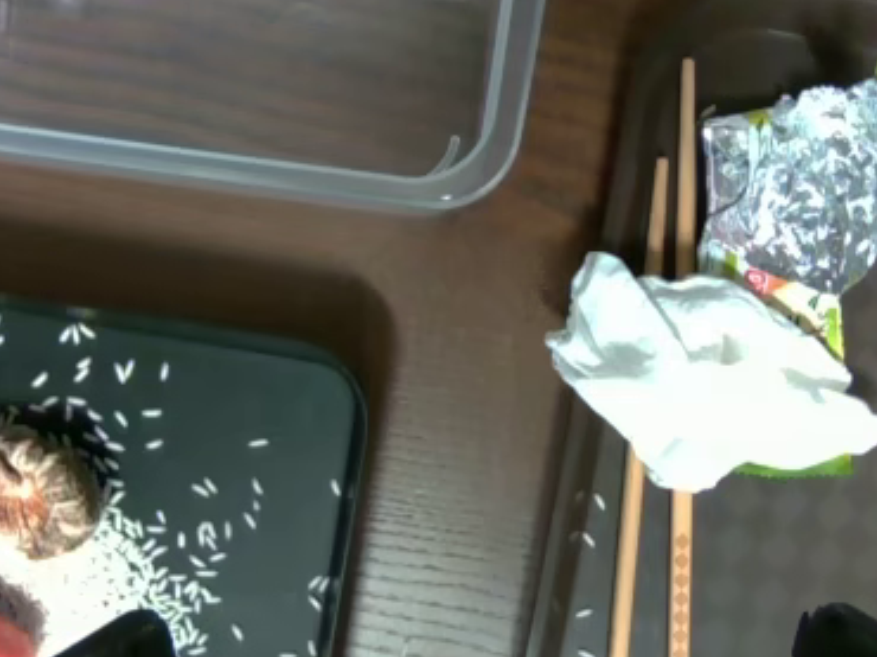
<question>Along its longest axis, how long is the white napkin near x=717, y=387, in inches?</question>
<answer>3.9</answer>
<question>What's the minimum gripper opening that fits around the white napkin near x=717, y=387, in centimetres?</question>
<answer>6.2</answer>
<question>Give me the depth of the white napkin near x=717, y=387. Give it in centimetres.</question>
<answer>24.5</answer>
